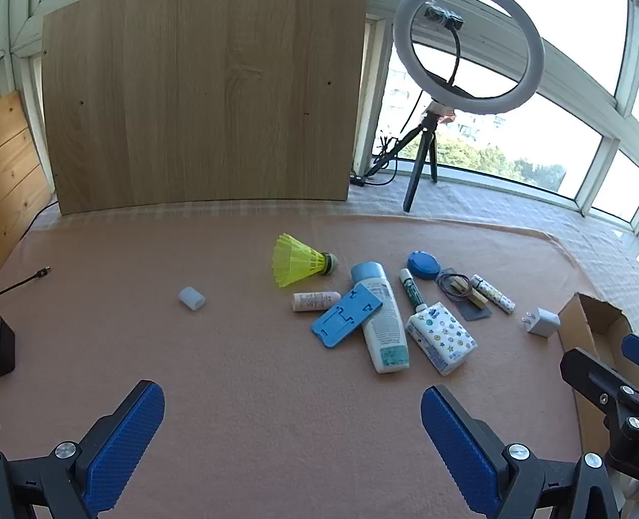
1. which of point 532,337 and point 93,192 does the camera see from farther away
Point 93,192
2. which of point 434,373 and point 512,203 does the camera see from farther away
Point 512,203
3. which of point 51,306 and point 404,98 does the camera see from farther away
Point 404,98
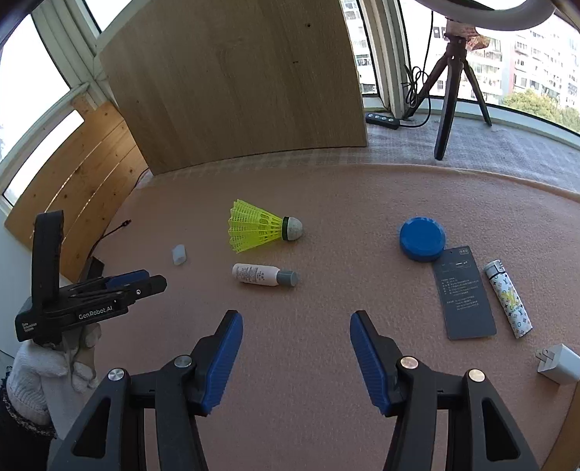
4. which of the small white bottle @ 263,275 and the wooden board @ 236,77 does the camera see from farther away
The wooden board
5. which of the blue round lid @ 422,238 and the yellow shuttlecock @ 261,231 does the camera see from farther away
The yellow shuttlecock
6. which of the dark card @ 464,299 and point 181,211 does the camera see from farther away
Point 181,211
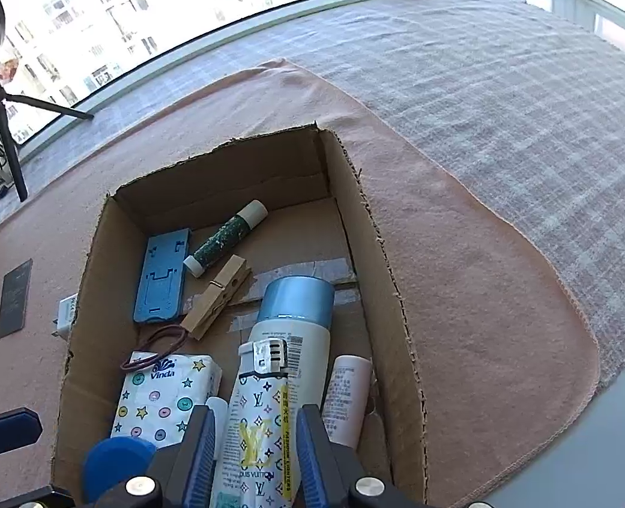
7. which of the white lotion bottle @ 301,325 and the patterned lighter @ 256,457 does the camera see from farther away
The white lotion bottle
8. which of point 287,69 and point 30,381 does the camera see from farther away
Point 287,69
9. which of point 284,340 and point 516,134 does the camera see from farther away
Point 516,134
